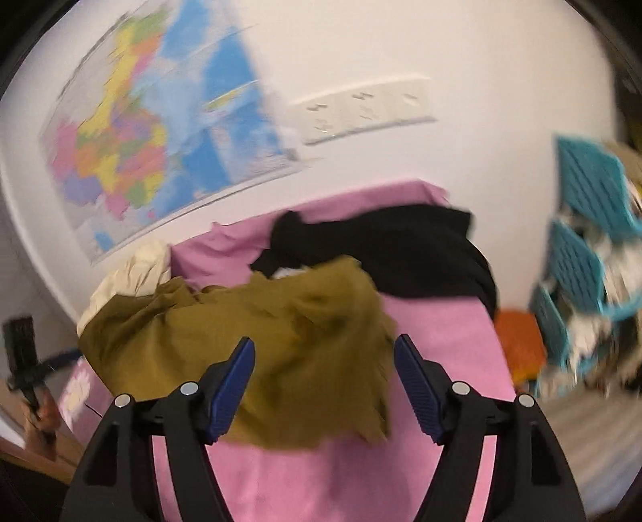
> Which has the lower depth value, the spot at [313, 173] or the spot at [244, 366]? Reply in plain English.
Comparing how far the spot at [313, 173] and the spot at [244, 366] are from the camera, the nearer is the spot at [244, 366].
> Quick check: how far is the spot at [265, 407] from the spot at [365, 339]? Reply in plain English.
In the real scene, the spot at [265, 407] and the spot at [365, 339] are separated by 134 millimeters, point to point.
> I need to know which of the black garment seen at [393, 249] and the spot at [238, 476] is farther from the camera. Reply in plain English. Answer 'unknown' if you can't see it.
Looking at the black garment seen at [393, 249] and the spot at [238, 476], the one further back is the black garment seen at [393, 249].
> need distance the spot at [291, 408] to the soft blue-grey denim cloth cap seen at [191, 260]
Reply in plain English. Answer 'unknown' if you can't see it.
unknown
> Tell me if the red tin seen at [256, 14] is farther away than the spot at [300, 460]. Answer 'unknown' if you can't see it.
unknown
